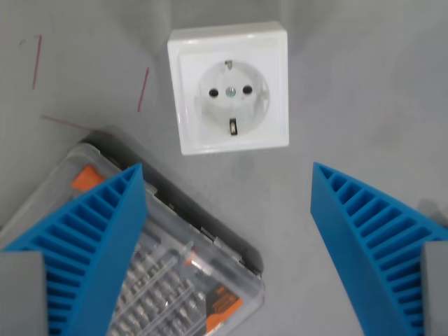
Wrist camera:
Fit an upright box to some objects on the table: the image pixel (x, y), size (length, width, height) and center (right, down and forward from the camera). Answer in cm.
1. white power socket: [230, 82], [6.3, 5.9, 4.8], [0.3, -4.8, 24.3] cm

